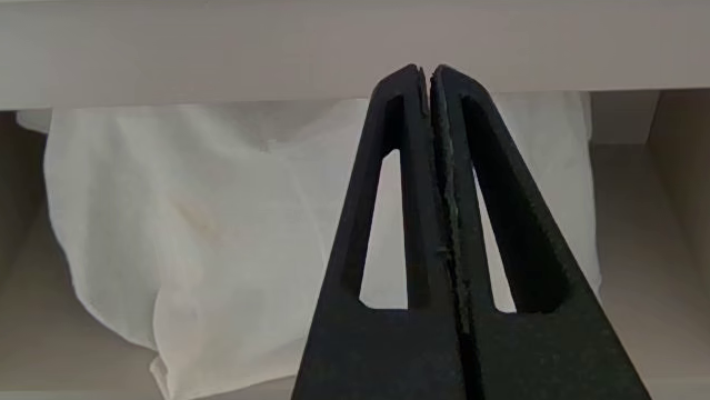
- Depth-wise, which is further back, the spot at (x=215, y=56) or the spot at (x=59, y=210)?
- the spot at (x=59, y=210)
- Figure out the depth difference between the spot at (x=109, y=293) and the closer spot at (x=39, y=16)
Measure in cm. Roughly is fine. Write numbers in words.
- thirty-four centimetres
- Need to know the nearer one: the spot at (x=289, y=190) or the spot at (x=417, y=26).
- the spot at (x=417, y=26)
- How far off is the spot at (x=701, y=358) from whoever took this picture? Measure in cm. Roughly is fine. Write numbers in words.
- seventy-six centimetres
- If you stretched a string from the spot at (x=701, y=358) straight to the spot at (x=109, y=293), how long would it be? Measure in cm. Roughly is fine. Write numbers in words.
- sixty-two centimetres
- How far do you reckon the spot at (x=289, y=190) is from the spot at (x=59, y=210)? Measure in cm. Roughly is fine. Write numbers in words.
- twenty-two centimetres
